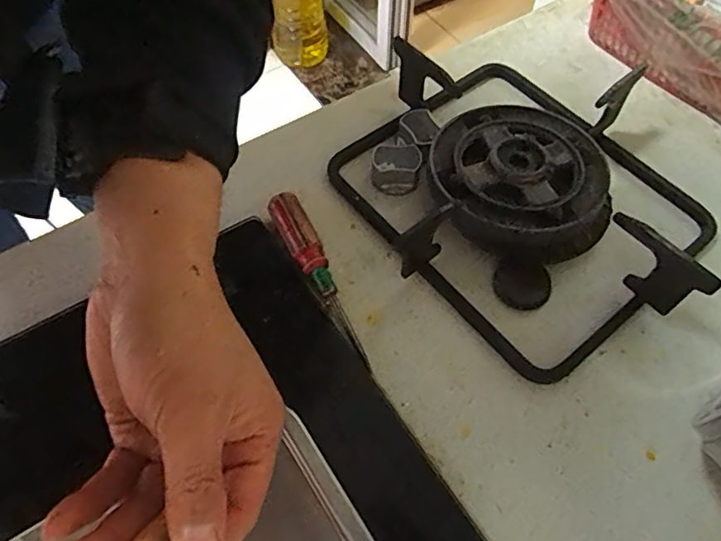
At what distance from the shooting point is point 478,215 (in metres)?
0.357

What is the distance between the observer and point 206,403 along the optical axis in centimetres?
20.7

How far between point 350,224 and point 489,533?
227mm

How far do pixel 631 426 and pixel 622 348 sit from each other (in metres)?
0.051

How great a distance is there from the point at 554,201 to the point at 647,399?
0.455 ft

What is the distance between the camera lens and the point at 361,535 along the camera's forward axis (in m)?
0.289

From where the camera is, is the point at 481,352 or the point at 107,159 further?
the point at 481,352

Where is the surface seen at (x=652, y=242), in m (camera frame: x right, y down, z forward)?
(0.176, -0.017, 0.323)

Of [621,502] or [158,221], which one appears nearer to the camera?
[158,221]

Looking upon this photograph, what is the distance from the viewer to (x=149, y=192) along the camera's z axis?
23.1 centimetres

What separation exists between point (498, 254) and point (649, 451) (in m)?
0.149

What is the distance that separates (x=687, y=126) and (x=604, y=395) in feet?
0.867

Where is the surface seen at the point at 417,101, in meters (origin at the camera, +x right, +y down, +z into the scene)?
(0.047, -0.137, 0.442)

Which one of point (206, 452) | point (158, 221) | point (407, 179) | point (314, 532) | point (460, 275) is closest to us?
point (206, 452)

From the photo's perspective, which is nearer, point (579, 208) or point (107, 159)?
point (107, 159)

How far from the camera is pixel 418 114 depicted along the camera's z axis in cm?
43.3

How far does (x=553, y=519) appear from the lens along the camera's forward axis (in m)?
0.301

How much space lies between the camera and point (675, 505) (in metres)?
0.302

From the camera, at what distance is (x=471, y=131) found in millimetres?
405

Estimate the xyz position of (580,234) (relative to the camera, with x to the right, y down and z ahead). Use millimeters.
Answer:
(146, -24, 357)

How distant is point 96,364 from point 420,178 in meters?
0.264

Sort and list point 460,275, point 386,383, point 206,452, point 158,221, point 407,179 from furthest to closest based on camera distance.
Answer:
point 407,179
point 460,275
point 386,383
point 158,221
point 206,452

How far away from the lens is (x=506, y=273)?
363 millimetres
